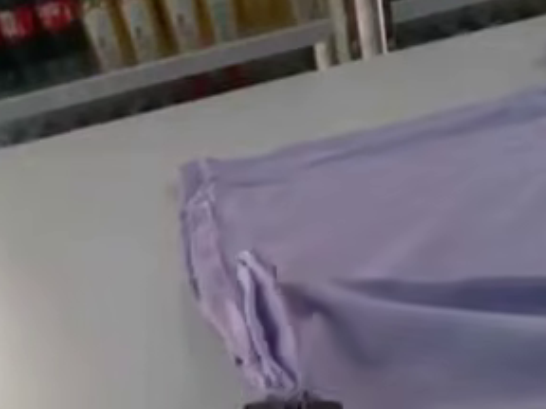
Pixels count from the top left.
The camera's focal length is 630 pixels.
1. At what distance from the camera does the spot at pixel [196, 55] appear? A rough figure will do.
about 115 cm
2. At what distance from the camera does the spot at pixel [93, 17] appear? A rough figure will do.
about 112 cm
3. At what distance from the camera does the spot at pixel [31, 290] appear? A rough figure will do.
about 40 cm
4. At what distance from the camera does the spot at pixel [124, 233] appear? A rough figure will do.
about 45 cm
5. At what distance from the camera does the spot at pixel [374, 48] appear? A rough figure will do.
about 110 cm
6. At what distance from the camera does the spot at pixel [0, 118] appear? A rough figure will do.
about 115 cm
